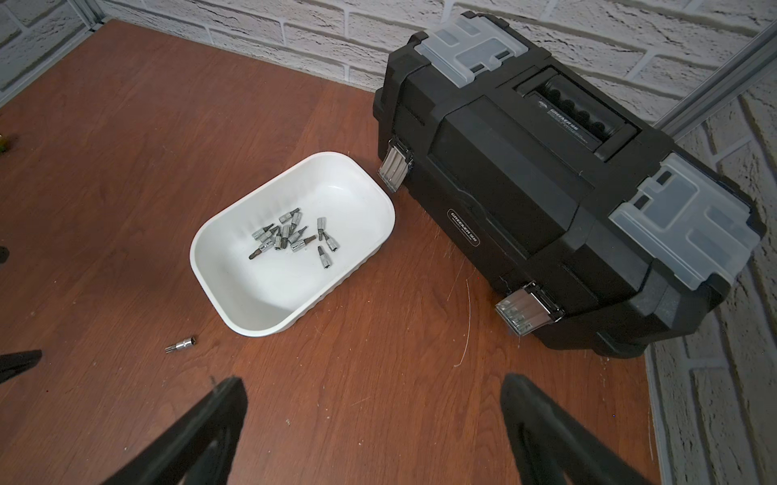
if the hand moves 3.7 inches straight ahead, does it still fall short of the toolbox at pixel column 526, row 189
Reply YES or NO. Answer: YES.
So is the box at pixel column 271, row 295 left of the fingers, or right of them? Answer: Left.
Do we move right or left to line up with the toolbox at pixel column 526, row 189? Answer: Right.
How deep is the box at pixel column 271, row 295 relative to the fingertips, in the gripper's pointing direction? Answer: 0.237 meters.
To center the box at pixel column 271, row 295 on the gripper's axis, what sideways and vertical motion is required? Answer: Left: 0.145 meters, down: 0.143 meters.
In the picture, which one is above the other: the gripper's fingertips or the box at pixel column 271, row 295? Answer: The box at pixel column 271, row 295.
